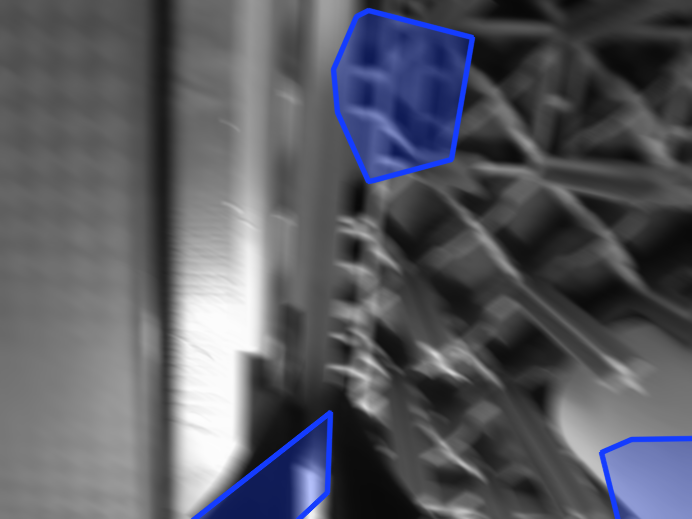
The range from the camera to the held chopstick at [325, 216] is 8 cm.
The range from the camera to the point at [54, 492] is 26 cm.
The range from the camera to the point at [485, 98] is 20 cm.
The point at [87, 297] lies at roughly 23 cm from the camera.
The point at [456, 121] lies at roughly 20 cm from the camera.
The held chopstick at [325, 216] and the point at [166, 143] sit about 16 cm from each other.
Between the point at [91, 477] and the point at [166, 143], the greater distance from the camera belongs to the point at [91, 477].
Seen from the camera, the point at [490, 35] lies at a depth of 19 cm.
